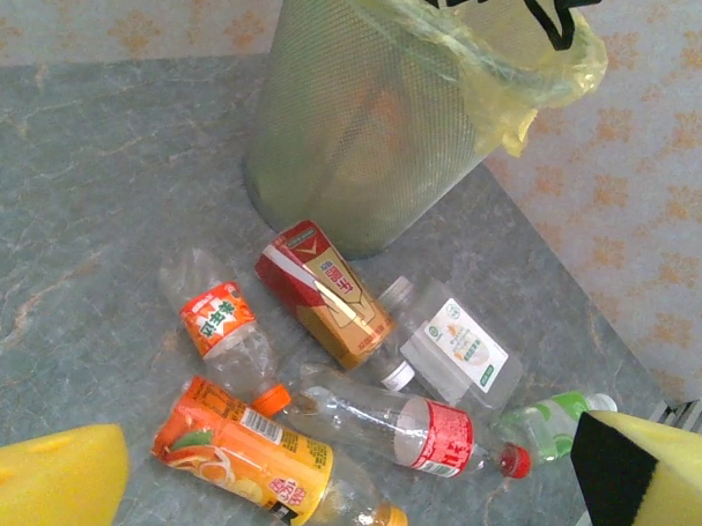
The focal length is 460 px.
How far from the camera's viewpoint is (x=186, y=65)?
22.57 inches

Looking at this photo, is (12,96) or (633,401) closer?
(12,96)

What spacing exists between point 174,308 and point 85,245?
110 millimetres

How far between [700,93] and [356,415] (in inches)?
22.41

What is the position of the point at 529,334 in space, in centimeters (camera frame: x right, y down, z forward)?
(22.9, 9.3, 58.8)

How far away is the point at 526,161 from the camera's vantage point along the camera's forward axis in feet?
2.462

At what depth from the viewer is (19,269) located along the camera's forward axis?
369 mm

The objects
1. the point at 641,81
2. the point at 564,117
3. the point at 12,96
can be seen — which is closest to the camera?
the point at 12,96

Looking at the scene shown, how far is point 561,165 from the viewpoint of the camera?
71.1 centimetres

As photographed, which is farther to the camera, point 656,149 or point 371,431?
point 656,149

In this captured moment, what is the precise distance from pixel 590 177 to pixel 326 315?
1.640 feet

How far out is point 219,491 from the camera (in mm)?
351

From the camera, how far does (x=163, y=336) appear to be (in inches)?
15.46

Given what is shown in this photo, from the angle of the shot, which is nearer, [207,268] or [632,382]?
[207,268]

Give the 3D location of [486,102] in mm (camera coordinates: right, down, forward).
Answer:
(89, -105, 300)

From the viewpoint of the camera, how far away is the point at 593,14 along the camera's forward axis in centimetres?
61.6

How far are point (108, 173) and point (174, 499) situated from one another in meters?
0.311

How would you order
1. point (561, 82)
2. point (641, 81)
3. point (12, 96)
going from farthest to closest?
point (641, 81)
point (12, 96)
point (561, 82)

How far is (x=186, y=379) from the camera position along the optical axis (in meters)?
0.383

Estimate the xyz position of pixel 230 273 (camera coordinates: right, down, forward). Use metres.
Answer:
(-0.120, 0.011, 0.451)

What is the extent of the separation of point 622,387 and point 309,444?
18.84 inches

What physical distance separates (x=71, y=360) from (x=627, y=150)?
0.710 metres

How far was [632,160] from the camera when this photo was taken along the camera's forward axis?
637mm
